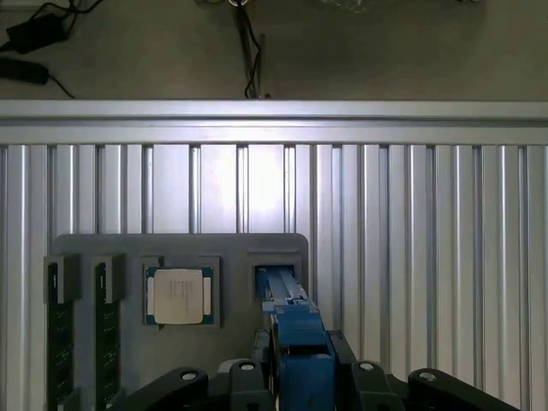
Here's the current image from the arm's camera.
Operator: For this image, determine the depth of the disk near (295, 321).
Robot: 4.6 inches
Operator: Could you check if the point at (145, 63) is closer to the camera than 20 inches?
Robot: no
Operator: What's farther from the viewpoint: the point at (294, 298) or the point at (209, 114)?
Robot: the point at (209, 114)
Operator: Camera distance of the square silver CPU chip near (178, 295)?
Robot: 10.0 inches
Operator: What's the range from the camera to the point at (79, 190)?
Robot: 10.9 inches
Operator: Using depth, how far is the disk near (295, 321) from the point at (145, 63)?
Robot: 47.9 inches
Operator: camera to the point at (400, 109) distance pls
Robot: 11.1 inches
